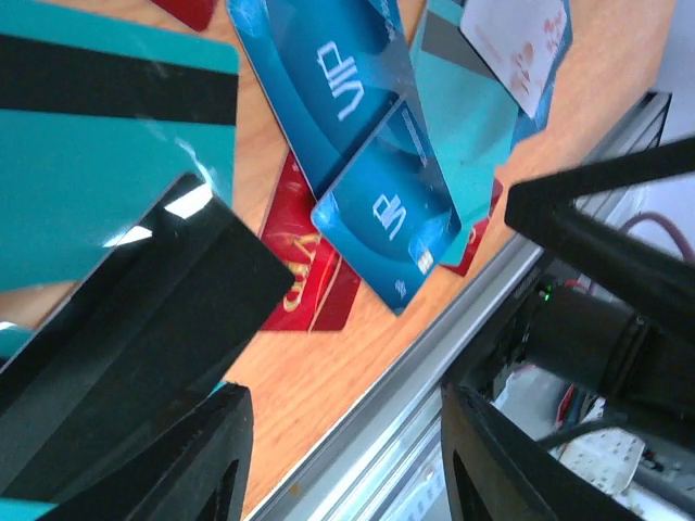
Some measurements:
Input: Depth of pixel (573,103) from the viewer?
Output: 26.5 cm
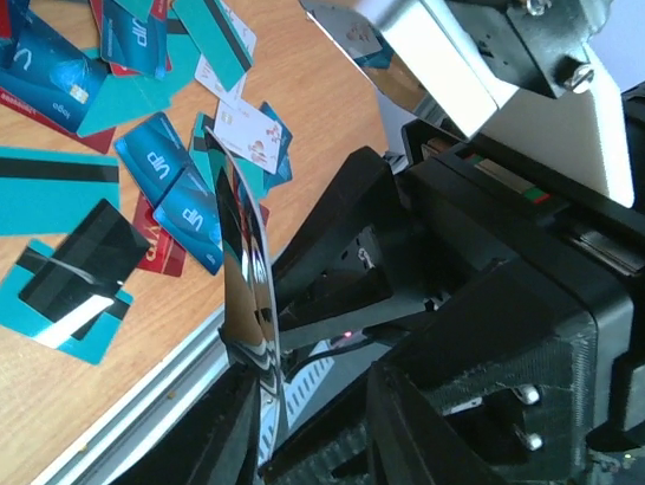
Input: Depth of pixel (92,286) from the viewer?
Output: 31.5 cm
